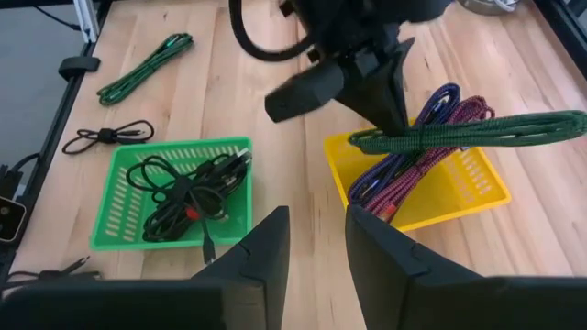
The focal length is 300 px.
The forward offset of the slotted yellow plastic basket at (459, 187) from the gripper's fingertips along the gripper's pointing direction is 20.5 cm.
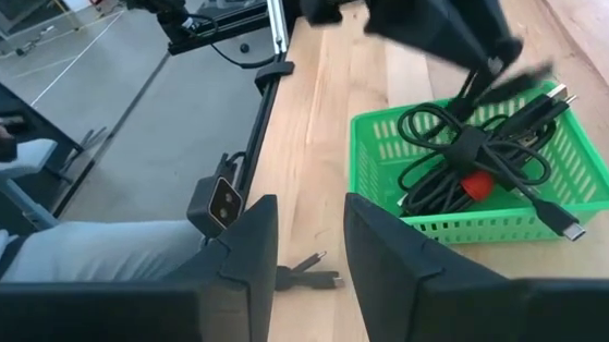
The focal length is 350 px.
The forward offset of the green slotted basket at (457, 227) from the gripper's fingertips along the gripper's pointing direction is 9.9 cm.
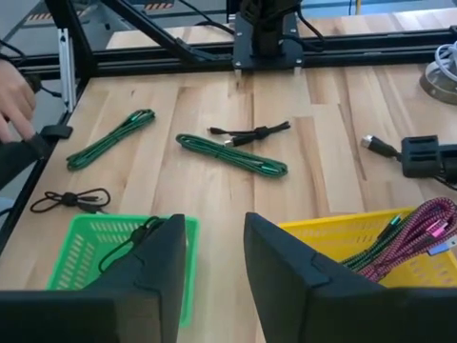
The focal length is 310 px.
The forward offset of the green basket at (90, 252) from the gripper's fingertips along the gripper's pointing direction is 22.5 cm.
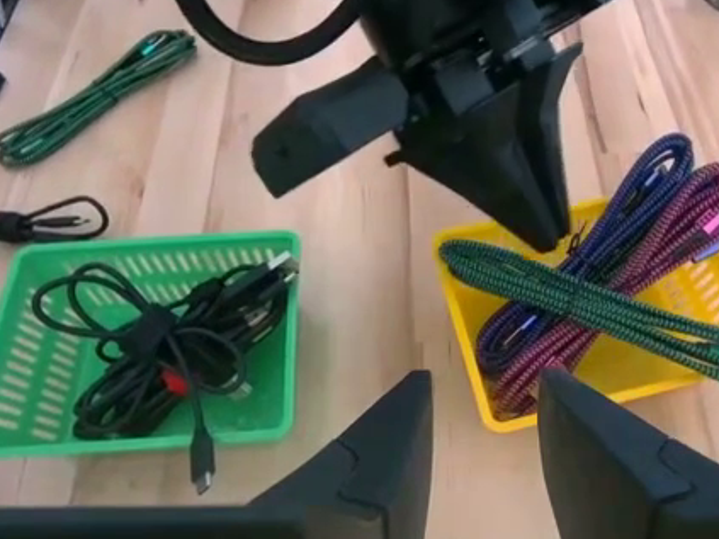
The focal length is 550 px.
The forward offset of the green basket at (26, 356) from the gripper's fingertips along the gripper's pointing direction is 15.9 cm.
